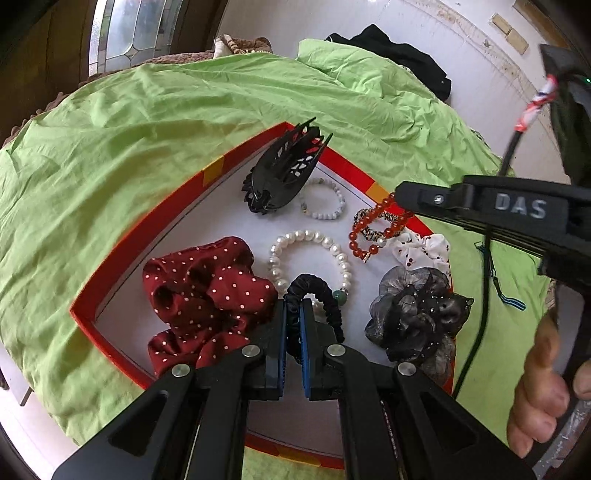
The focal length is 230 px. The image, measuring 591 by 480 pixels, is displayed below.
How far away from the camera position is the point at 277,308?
0.354ft

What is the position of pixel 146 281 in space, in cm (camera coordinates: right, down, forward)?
(-7.3, 1.7, 9.4)

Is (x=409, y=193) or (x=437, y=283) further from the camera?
(x=437, y=283)

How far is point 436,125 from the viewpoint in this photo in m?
0.419

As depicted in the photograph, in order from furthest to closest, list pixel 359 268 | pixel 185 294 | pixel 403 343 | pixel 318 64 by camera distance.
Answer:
1. pixel 318 64
2. pixel 359 268
3. pixel 403 343
4. pixel 185 294

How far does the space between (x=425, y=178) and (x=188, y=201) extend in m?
0.479

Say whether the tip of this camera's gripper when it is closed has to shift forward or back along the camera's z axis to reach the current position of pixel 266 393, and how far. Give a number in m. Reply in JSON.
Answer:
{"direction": "back", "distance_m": 0.066}

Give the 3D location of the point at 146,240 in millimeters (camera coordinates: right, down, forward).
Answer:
(-90, -4, 118)

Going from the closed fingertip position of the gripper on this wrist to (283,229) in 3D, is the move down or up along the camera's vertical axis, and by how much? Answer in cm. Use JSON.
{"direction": "up", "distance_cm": 4.9}

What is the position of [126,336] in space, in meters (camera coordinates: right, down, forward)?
(-0.093, 0.050, 0.094)

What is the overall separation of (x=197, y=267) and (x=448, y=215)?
131 mm

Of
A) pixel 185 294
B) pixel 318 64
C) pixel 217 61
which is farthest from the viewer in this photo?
pixel 318 64

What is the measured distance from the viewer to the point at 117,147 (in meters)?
0.137

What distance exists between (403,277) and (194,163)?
0.201m

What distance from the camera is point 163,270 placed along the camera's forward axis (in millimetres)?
101

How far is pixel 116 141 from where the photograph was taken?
0.447ft

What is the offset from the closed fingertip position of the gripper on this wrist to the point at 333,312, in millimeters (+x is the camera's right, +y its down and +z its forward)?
(24, 5, 4)

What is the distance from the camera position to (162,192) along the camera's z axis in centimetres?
14.9

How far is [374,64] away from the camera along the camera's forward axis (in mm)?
408

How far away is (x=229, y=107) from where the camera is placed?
24.3cm

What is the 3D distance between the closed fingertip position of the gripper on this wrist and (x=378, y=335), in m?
0.063

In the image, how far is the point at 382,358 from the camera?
0.148 meters

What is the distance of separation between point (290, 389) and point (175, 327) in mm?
76

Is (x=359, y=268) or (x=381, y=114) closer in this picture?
(x=359, y=268)

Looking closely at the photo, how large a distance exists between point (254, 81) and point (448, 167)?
486 millimetres

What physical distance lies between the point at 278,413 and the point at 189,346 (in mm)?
67

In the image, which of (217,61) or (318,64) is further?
(318,64)
